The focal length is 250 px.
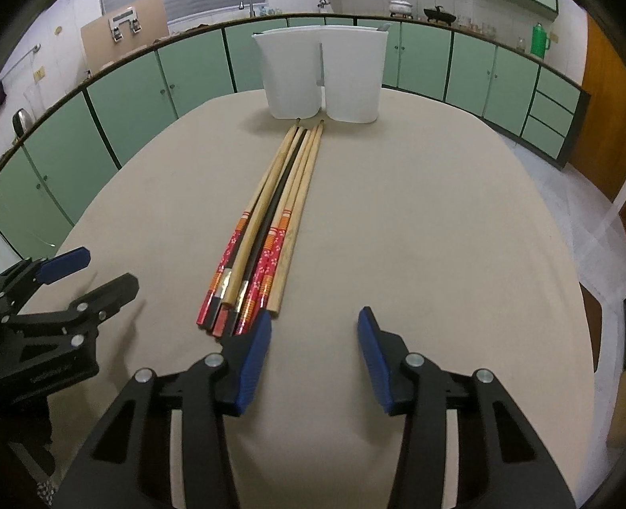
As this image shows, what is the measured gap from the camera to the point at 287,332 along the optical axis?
0.405 feet

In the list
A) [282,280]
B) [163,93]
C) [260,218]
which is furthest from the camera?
[163,93]

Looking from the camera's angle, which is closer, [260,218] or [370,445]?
[370,445]

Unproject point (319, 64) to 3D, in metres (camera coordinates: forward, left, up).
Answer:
(0.214, -0.006, 0.213)

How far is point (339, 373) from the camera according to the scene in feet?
0.36

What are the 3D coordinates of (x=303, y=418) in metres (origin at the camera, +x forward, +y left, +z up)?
(0.096, 0.005, -0.077)

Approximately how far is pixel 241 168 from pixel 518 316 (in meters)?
0.26

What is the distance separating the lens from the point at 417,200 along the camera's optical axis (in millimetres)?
176

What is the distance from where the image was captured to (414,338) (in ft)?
0.38

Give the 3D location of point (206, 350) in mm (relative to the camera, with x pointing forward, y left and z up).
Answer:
(119, 59, -53)

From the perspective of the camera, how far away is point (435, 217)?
0.541ft

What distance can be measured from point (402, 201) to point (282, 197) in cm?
9.3

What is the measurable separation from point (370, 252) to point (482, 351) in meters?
0.09

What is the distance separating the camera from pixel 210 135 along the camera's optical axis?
28.1cm

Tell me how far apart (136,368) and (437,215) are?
0.23 meters

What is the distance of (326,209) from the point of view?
176 mm

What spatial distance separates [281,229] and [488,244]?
0.15 meters

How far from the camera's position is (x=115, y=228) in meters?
0.19

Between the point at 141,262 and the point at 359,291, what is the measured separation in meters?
0.17

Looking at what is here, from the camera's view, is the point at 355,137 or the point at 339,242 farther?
the point at 355,137

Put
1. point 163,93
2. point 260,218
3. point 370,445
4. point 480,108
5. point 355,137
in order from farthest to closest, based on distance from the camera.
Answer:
point 480,108, point 163,93, point 355,137, point 260,218, point 370,445

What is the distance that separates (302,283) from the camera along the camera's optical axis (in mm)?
141

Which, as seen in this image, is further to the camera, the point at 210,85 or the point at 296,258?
the point at 210,85
